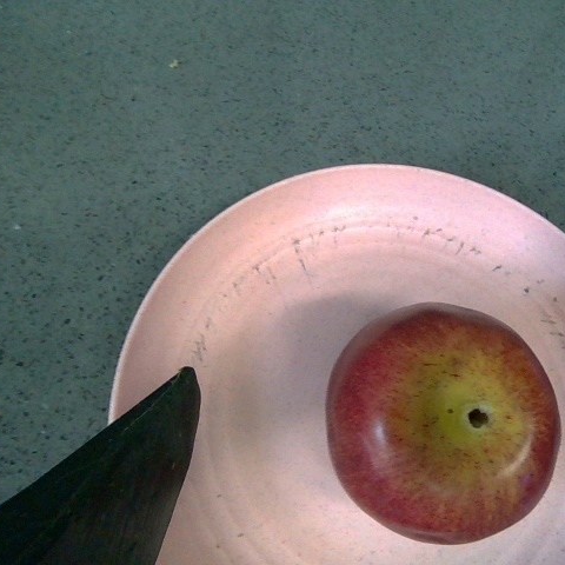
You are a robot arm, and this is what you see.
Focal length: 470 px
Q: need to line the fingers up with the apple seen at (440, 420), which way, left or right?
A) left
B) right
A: B
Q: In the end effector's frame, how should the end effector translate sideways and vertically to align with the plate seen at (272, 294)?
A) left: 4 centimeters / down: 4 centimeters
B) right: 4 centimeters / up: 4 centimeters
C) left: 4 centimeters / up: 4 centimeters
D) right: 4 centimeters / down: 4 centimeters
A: A
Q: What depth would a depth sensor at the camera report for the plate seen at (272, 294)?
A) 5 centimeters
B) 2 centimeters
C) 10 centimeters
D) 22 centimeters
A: D
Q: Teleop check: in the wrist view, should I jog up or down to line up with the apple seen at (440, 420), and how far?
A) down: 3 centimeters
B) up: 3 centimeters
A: A
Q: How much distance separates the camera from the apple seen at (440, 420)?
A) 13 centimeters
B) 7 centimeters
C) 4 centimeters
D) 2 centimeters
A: A
